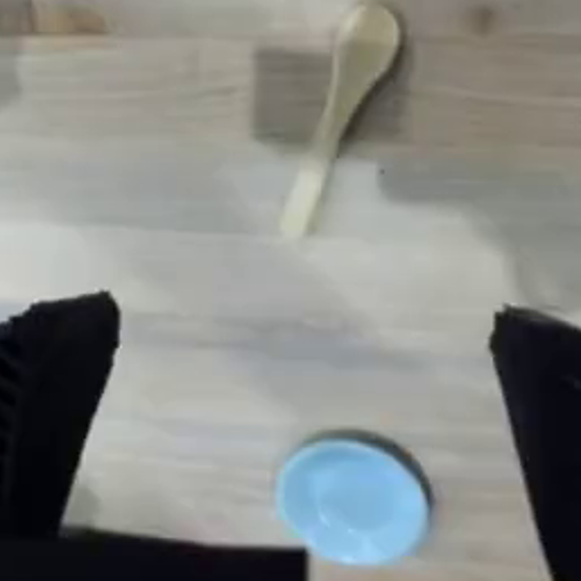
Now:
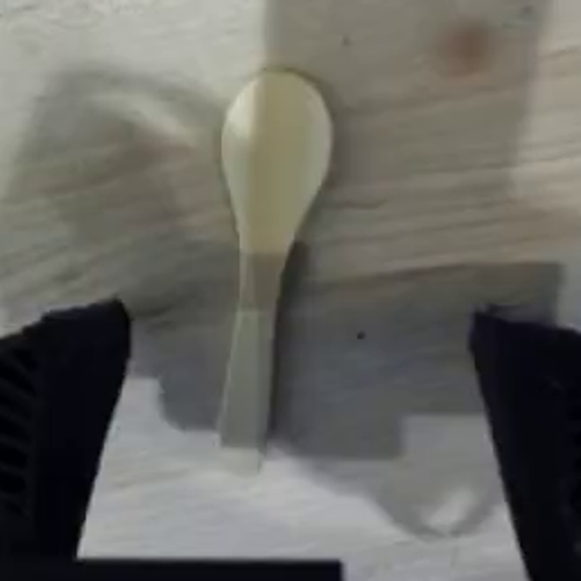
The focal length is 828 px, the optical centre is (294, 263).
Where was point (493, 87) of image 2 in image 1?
[492, 44]
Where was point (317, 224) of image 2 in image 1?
[376, 98]
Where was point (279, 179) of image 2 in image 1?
[362, 65]
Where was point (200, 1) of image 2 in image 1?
out of view
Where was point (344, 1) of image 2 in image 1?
out of view
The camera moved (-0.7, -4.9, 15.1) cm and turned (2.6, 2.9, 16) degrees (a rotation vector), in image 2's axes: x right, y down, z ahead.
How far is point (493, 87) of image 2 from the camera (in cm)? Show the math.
Same point in image 1: (492, 44)
Lens distortion: small
Without the rotation = (492, 44) rotated by (-2.6, -2.9, -16) degrees = (385, 46)
Parallax in x = 385 - 493 = -108 px
Pixels from centre = 385 - 294 = 91 px
Depth = (focal length * move right - pixels from centre * move ahead) / parallax = (828 * (-0.7) - 91 * 15.1) / (-108) = (-579.6 - 1374.1) / (-108) = -1953.7 / (-108) = 18.1 cm
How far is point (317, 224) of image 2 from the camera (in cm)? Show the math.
Same point in image 1: (376, 98)
Lens distortion: small
Without the rotation = (376, 98) rotated by (-2.6, -2.9, -16) degrees = (291, 126)
Parallax in y = 126 - 224 = -98 px
Pixels from centre = 126 - 263 = -137 px
Depth = (focal length * move down - pixels from centre * move ahead) / parallax = (828 * (-4.9) - (-137) * 15.1) / (-98) = (-4057.2 - (-2068.7)) / (-98) = -1988.5 / (-98) = 20.3 cm
